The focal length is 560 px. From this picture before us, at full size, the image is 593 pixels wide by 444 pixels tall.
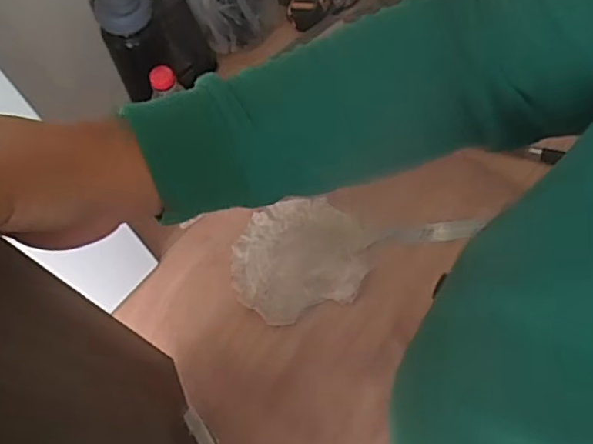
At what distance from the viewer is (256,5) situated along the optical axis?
864mm

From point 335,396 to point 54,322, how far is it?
38.1cm

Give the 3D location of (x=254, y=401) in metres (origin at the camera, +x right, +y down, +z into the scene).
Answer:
(-0.051, 0.214, 0.677)

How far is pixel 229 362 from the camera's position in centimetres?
70.8

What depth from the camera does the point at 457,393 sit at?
283 millimetres

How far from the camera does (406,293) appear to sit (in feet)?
2.39

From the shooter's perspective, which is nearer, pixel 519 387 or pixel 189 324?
pixel 519 387

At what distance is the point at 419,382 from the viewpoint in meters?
0.33

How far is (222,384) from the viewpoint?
0.69 meters

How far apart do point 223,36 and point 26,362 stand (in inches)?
26.91

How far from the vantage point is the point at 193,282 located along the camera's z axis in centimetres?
75.9

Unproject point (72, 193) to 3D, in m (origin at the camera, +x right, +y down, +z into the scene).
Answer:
(-0.104, -0.013, 0.256)

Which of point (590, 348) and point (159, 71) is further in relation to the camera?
point (159, 71)

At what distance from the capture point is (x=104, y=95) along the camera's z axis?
0.78 metres

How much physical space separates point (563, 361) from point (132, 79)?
0.70 meters

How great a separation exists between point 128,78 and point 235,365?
1.374 feet

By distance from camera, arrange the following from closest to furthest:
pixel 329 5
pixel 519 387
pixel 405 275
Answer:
pixel 519 387 < pixel 405 275 < pixel 329 5

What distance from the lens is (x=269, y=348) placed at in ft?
2.33

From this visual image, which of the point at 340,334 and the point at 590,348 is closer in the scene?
the point at 590,348

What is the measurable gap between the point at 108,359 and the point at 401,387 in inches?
9.72

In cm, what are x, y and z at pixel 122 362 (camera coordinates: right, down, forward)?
(-15.3, 12.3, 49.2)

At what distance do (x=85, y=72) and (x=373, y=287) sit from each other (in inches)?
18.97

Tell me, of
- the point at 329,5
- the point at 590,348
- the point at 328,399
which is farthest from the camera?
the point at 329,5
